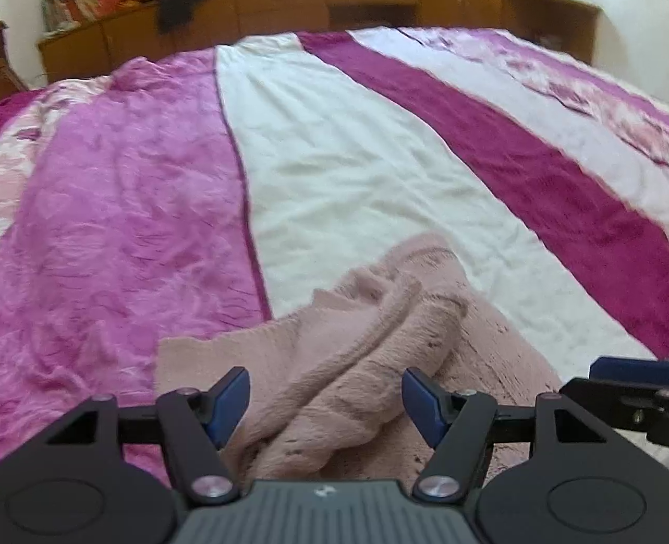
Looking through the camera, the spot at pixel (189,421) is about 8.0 cm away.
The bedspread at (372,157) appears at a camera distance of 49.1 cm.
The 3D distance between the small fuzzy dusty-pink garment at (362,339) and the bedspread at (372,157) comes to 36.2 cm.
